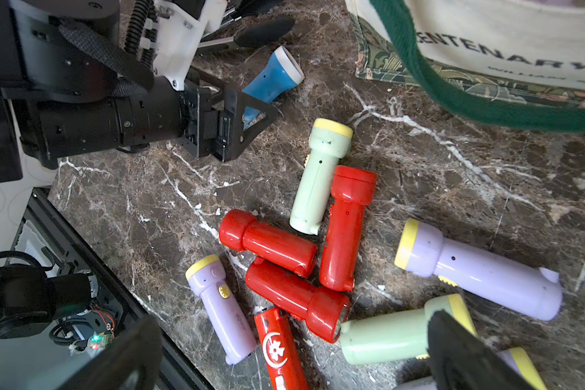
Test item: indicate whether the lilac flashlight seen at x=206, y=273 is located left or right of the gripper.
Left.
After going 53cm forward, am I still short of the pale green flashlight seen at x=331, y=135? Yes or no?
No.
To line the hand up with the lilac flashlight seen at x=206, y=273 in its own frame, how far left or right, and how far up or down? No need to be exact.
Left by 11cm / down by 17cm.
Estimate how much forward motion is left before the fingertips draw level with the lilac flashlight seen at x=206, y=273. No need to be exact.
19cm.
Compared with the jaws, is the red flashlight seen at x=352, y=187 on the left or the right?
Right.
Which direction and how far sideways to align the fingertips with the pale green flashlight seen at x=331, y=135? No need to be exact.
Right by 4cm.
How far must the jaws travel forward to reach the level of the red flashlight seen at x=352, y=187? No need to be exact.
18cm.
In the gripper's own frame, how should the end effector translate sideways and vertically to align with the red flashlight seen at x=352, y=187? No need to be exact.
Right by 6cm / down by 5cm.
